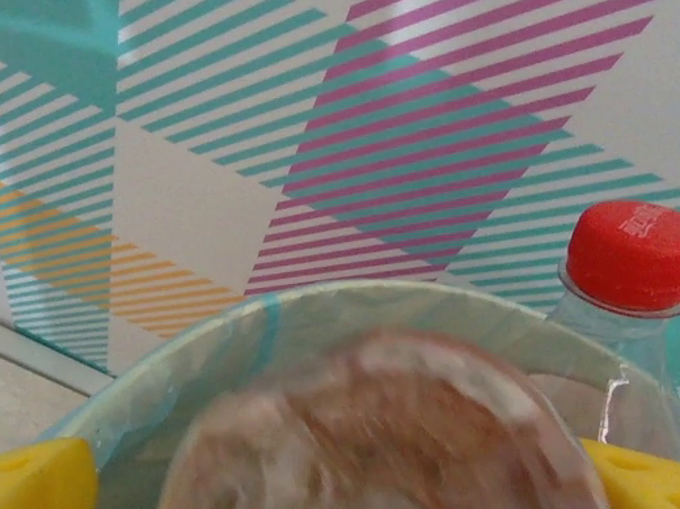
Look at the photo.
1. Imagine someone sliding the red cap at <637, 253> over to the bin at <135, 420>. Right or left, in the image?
left
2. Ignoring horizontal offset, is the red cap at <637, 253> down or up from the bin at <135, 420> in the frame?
up
